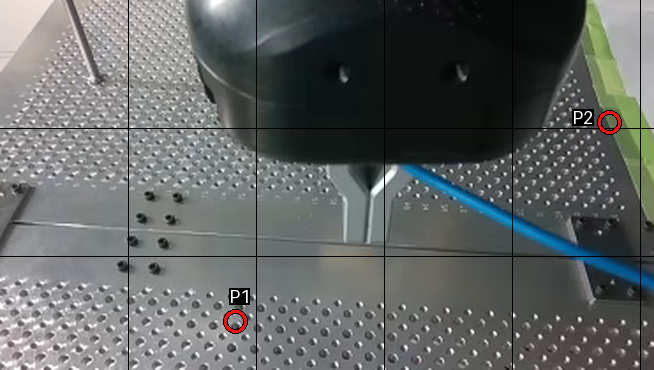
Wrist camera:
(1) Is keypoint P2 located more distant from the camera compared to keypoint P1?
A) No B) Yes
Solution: B
